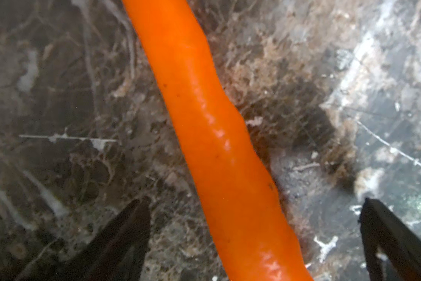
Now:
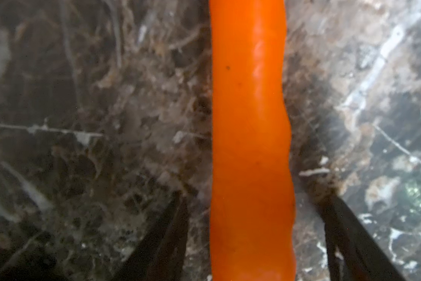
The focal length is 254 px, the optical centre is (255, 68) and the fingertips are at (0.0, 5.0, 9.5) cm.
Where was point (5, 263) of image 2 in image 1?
[19, 274]
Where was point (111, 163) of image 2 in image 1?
[123, 167]
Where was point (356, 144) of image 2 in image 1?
[341, 138]
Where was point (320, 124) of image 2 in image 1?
[308, 121]
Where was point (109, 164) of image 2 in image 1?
[121, 168]
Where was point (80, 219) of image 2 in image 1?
[92, 224]
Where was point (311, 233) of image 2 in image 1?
[308, 227]
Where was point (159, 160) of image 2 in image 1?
[167, 162]
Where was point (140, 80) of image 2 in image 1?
[150, 89]
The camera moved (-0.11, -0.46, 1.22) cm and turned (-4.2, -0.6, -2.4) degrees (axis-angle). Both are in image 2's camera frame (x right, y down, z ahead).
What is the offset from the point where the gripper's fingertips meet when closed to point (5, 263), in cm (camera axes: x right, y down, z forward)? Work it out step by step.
In image 1: (19, 274)
Lens distortion: small
Corrected for the turn = (19, 274) rotated by (4.2, 0.6, 2.4) degrees = (28, 234)
Disparity in y = 234 - 263 = -29 px
Pixels from centre = 234 - 68 = 166 px
Depth = (focal length * move down - pixels from centre * move ahead) / disparity = (254 * (-0.46) - 166 * 1.22) / (-29) = (-116.84 - 202.52) / (-29) = -319.36 / (-29) = 11.0 cm
Right of the camera ~ -10.9 cm
Down from the camera ~ 7.9 cm
From the fingertips = (right, down, depth) - fingertips = (-10.9, 7.9, 11.0) - (0.0, 5.0, 9.5) = (-10.9, 2.9, 1.5) cm
Between the fingers? no
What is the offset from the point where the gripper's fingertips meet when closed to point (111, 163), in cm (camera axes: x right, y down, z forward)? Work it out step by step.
In image 1: (123, 167)
Lens distortion: small
Corrected for the turn = (123, 167) rotated by (4.2, 0.6, 2.4) degrees = (126, 140)
Disparity in y = 140 - 163 = -23 px
Pixels from centre = 140 - 68 = 72 px
Depth = (focal length * move down - pixels from centre * move ahead) / disparity = (254 * (-0.46) - 72 * 1.22) / (-23) = (-116.84 - 87.84) / (-23) = -204.68 / (-23) = 8.9 cm
Right of the camera ~ -5.1 cm
Down from the camera ~ 3.1 cm
From the fingertips = (right, down, depth) - fingertips = (-5.1, 3.1, 8.9) - (0.0, 5.0, 9.5) = (-5.1, -1.9, -0.6) cm
Between the fingers? no
